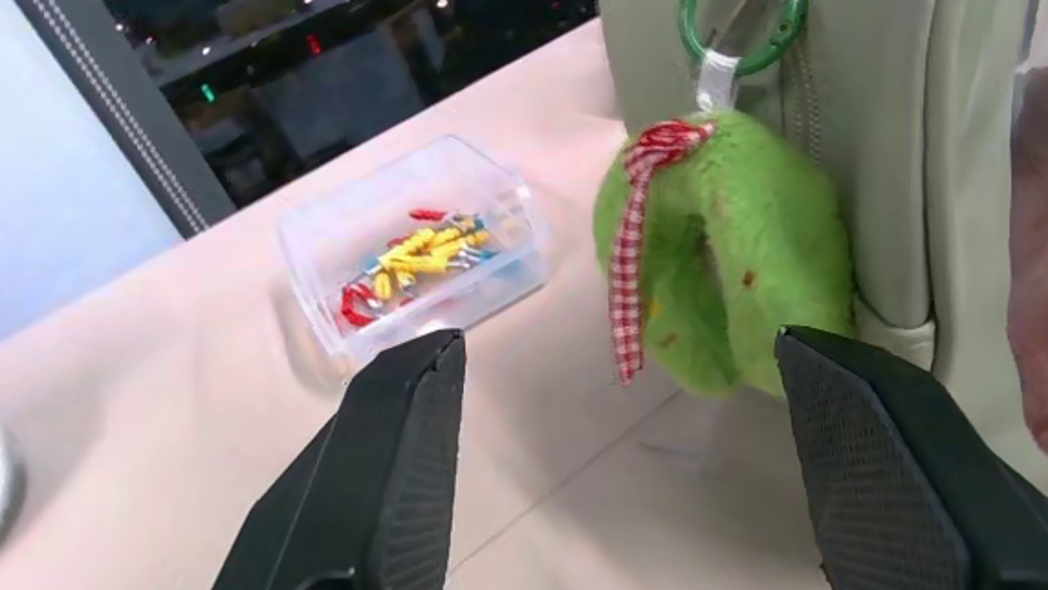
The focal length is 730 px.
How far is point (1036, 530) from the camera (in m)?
0.060
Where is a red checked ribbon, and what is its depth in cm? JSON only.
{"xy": [667, 142], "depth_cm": 13.8}
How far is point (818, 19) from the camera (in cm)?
12.9
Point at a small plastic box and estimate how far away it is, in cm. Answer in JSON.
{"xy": [334, 237], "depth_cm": 41.3}
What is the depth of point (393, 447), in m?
0.068
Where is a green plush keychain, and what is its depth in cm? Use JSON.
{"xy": [717, 222], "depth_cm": 13.3}
